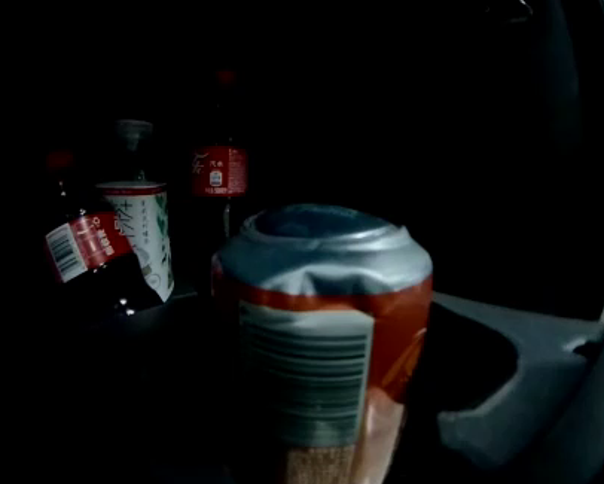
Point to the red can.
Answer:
(320, 362)

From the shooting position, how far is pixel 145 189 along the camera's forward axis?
0.165 metres

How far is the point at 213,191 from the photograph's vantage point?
0.190 meters

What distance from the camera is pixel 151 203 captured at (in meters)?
0.172

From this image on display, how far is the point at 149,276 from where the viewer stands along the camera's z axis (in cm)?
18.3

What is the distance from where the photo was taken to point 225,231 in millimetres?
222

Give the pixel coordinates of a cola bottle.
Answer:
(87, 249)

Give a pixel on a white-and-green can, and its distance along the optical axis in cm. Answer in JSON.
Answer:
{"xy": [140, 234], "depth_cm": 16.9}
